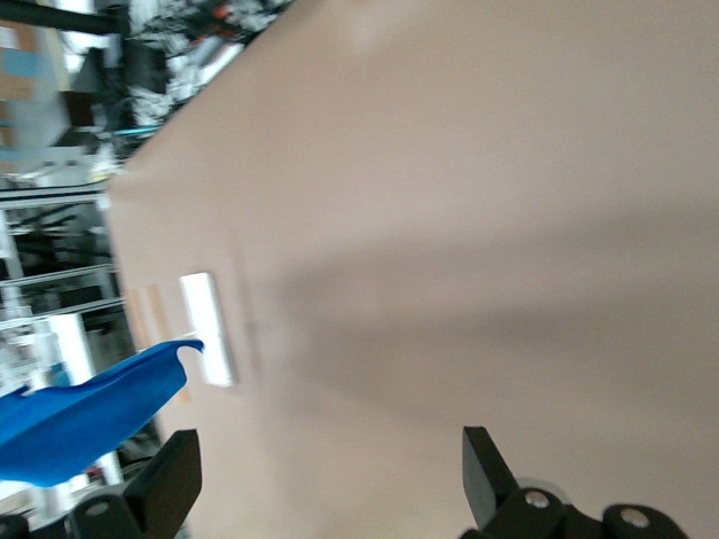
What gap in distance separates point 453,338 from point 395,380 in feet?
0.380

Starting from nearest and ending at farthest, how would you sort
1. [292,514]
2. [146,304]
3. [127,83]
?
[292,514] < [127,83] < [146,304]

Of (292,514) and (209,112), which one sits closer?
(209,112)

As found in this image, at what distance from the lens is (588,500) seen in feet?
1.310

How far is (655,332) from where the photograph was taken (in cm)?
33.6

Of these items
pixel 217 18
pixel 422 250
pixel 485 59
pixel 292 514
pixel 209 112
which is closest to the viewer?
pixel 485 59

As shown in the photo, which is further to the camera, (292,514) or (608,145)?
(292,514)

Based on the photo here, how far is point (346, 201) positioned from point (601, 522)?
48.7 cm

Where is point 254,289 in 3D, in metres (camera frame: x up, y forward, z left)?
(-0.035, 0.770, 0.183)

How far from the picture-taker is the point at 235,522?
103.7 centimetres

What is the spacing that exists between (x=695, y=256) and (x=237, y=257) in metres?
0.660

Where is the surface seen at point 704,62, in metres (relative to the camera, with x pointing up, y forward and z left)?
(0.135, 0.287, -0.224)

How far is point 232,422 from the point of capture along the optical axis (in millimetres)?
942

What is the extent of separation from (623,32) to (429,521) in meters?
0.555

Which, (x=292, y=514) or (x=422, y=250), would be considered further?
(x=292, y=514)

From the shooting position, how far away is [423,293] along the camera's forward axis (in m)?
0.496

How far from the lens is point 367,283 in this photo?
55.9cm

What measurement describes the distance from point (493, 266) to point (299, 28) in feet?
1.281

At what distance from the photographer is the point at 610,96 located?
0.329 meters

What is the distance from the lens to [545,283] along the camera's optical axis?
392mm

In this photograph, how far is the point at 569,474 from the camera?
40.8 cm

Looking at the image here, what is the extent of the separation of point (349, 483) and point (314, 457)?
3.29 inches

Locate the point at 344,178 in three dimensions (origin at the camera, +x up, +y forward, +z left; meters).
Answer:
(0.113, 0.554, 0.019)
